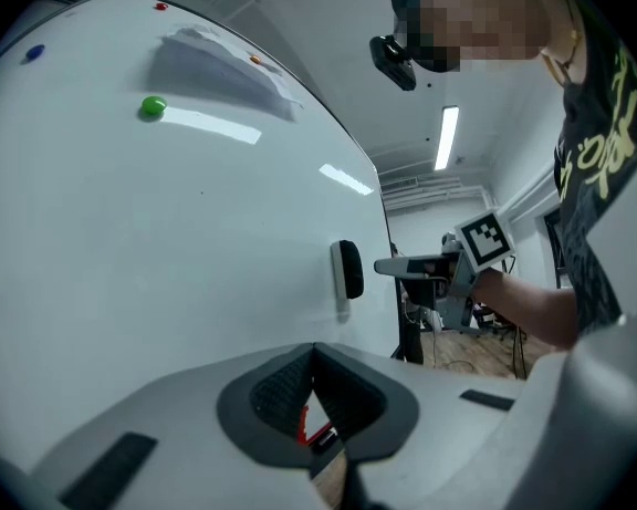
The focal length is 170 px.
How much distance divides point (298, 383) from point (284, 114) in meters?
0.44

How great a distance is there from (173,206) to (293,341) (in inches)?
8.06

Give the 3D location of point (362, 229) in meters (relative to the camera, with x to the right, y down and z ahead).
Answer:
(0.127, -0.074, 0.476)

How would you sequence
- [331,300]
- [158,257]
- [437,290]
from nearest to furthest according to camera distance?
[158,257] < [437,290] < [331,300]

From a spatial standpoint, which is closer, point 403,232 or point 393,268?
point 393,268

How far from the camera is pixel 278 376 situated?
68 millimetres

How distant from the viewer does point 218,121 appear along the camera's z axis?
0.17m

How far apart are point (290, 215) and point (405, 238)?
373.9 cm

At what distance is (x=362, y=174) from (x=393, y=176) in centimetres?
367.6

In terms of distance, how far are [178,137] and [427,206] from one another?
423.4cm

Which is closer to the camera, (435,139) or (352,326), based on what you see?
(352,326)

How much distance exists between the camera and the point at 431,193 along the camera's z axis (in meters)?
3.21

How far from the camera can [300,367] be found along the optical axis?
8.5cm

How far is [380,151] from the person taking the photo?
2861 mm

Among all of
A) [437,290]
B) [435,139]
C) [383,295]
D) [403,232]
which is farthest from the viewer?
[403,232]

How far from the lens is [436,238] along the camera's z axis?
10.351 ft

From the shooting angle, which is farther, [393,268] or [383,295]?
[383,295]

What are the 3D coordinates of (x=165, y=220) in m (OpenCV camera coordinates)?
(-0.135, -0.032, 0.114)

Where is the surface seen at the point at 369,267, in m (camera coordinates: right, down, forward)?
(0.144, 0.034, 0.458)

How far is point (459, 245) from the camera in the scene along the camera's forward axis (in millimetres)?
187

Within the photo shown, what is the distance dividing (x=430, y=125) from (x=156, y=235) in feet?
11.81

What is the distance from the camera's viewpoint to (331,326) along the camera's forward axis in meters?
0.27

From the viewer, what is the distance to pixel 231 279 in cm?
15.6
